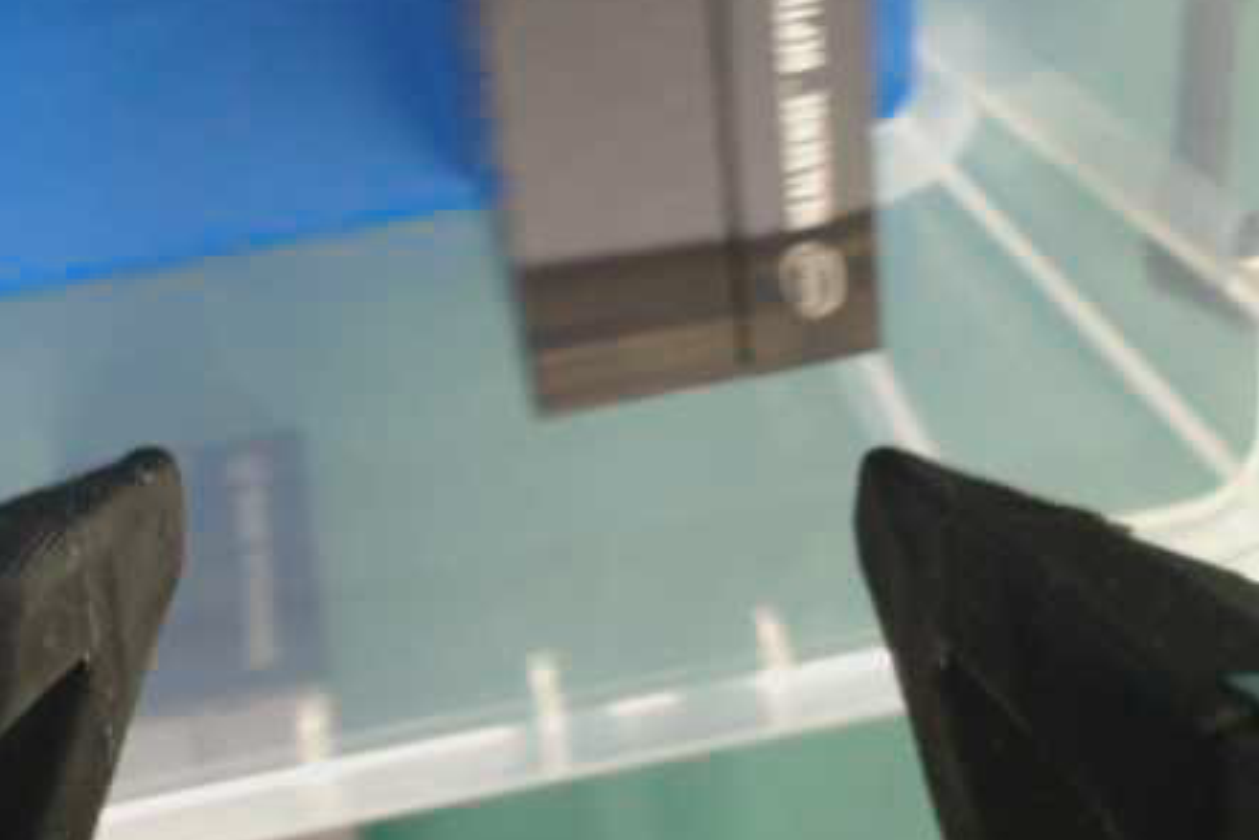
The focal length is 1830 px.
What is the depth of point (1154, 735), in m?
0.106
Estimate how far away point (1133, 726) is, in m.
0.109
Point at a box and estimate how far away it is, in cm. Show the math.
Position in the image: (668, 38)
Edges: (485, 80), (873, 75)
Apparent size = sqrt((873 - 485)^2 + (80 - 75)^2) = 388 px
Real size ≈ 5.3 cm
Depth = focal length * real size / apparent size = 1830 * 5.3 / 388 = 25.0 cm
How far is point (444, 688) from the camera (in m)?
0.240
